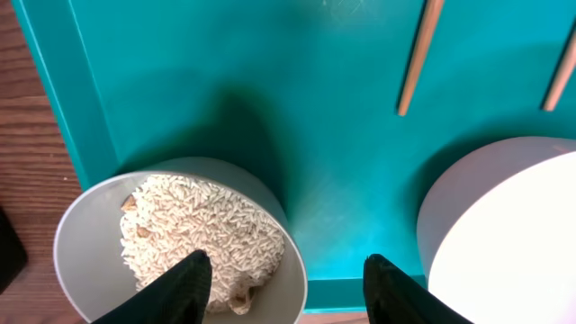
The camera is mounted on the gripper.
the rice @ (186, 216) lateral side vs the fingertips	Left.
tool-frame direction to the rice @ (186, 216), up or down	Down.
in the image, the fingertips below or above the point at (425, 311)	Above.
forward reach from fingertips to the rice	6.7 cm.
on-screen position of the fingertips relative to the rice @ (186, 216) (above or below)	Below.
